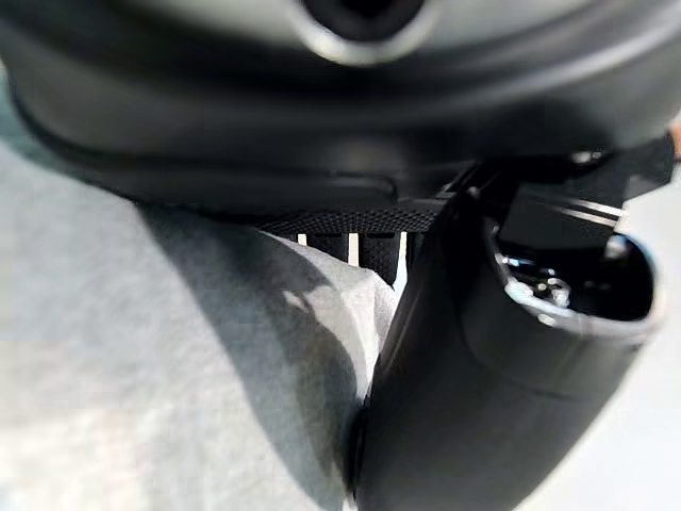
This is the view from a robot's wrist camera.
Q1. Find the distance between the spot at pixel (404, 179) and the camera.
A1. 0.070 m

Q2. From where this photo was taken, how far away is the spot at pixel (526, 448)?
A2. 0.077 m

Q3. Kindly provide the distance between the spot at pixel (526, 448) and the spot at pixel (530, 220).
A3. 0.054 m

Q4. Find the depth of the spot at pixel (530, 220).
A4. 0.069 m

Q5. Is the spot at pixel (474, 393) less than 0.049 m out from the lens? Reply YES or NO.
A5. NO

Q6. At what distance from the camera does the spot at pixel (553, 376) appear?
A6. 0.066 m

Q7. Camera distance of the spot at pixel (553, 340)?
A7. 0.062 m

